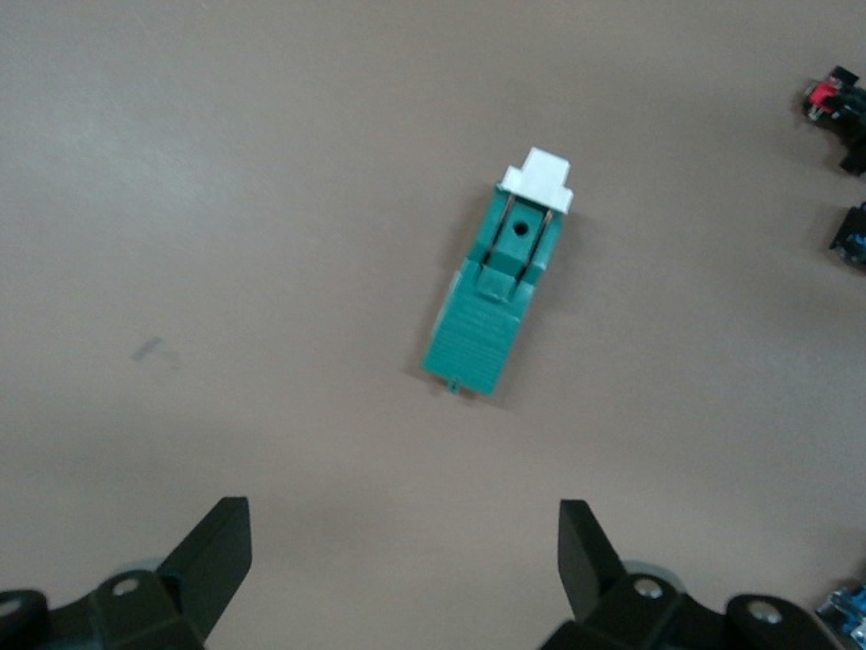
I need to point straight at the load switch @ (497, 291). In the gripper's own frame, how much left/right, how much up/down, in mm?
right: 44 mm; up: 72 mm

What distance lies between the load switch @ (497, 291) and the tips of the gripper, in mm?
about 160 mm

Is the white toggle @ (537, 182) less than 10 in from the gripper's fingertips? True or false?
true

